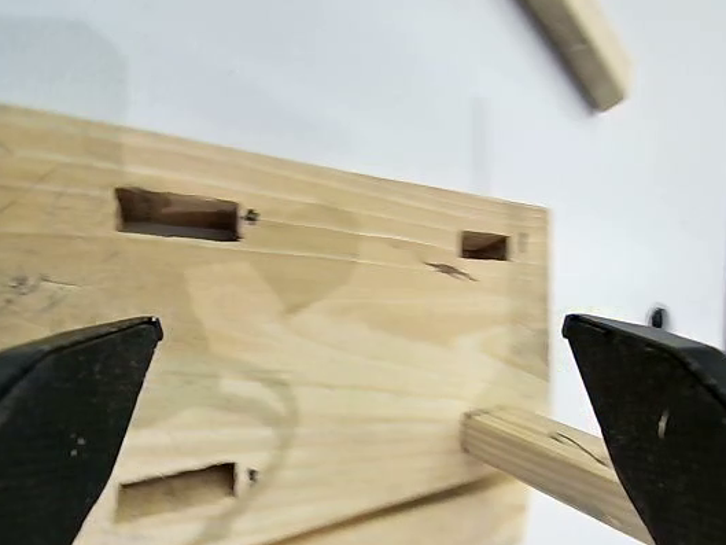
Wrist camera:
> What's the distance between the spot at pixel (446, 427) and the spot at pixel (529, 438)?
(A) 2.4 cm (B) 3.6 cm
B
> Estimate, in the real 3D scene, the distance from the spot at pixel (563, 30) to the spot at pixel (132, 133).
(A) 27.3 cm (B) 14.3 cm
A
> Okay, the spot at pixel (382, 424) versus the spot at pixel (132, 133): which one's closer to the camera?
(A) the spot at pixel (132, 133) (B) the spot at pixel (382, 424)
A
